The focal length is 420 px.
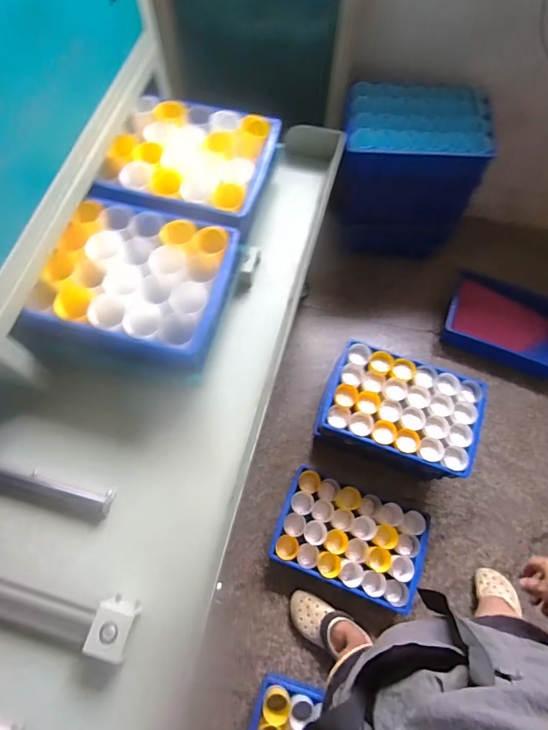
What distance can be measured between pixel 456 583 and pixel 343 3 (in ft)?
5.445

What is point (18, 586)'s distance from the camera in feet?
2.350

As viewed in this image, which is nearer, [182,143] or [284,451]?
[182,143]

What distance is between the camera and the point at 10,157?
64.1 cm

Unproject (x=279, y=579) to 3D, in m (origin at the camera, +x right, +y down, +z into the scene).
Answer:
(0.017, 0.607, 1.202)

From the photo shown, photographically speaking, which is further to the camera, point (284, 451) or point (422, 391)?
point (284, 451)

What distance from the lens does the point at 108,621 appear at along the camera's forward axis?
26.09 inches

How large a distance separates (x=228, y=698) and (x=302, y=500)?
0.521 m

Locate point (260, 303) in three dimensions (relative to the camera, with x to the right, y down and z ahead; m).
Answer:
(-0.035, -0.164, 1.120)

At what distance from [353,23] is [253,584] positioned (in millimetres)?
1602

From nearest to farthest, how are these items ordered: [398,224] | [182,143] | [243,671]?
[182,143] → [243,671] → [398,224]

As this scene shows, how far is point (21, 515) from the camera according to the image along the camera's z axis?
752 millimetres

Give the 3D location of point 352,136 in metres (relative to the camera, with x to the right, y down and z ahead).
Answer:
(0.229, -0.667, 1.236)

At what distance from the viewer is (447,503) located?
1.286m

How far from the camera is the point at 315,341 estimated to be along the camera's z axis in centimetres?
150.0

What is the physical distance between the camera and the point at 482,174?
128.3cm

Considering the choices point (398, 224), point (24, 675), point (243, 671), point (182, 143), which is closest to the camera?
point (24, 675)

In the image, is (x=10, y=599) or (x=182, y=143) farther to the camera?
(x=182, y=143)

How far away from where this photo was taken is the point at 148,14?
917mm

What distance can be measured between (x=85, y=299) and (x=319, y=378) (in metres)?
0.874

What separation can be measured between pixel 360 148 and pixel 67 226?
84.6 centimetres

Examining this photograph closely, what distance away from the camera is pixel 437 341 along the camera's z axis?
1.496 meters

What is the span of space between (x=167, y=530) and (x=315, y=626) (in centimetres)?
53.9
